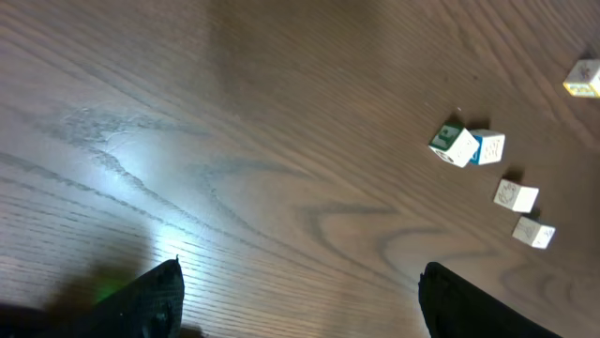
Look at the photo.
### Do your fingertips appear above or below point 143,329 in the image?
In the image, the fingertips are above point 143,329.

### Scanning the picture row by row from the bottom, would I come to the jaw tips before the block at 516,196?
Yes.

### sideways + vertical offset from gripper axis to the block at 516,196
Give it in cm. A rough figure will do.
The gripper should go 25 cm to the right and 11 cm down.

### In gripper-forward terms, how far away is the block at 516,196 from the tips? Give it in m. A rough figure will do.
About 0.23 m along the axis.

